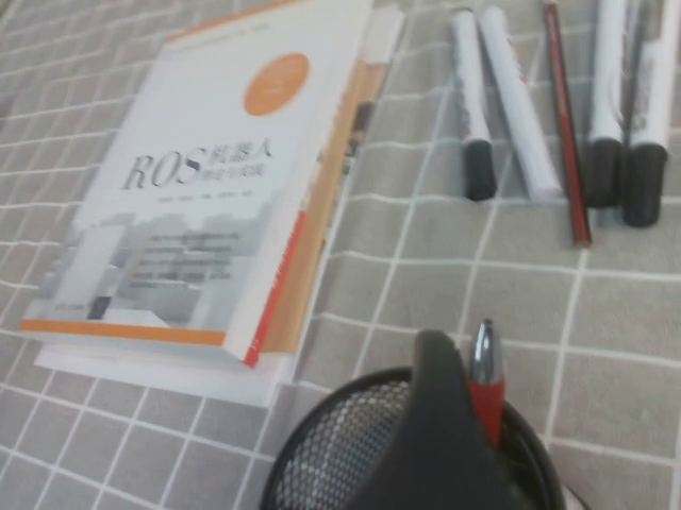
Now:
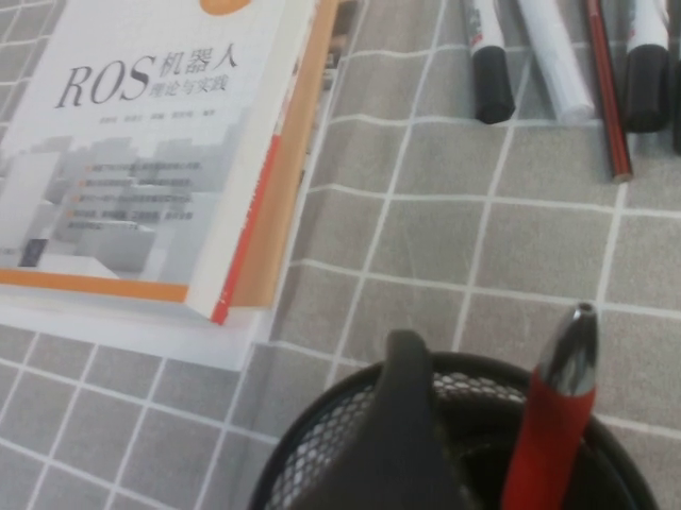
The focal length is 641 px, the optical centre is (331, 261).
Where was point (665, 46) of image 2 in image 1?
[619, 139]
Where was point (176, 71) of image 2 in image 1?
[221, 160]
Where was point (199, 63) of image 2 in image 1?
[240, 153]
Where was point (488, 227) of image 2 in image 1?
[475, 286]
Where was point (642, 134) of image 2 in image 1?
[600, 210]
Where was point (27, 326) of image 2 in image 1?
[88, 373]
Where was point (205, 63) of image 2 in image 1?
[246, 153]
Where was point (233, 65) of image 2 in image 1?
[268, 155]
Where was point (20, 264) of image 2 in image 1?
[88, 317]
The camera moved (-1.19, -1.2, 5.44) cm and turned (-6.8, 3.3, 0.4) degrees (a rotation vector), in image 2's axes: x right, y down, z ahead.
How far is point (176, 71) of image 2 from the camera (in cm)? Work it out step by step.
Match in image 1: (221, 160)
Lens distortion: small
Without the rotation = (221, 160) rotated by (6.8, -3.3, -0.4) degrees = (178, 79)
Shift in y = 79 - 71 = 8 px, too small to triangulate
Depth by eye: about 32.4 cm
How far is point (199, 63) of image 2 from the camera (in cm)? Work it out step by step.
Match in image 1: (240, 153)
Lens distortion: small
Without the rotation = (240, 153) rotated by (6.8, -3.3, -0.4) degrees = (198, 72)
Shift in y = 72 - 63 = 9 px, too small to triangulate
Depth by eye: about 31.9 cm
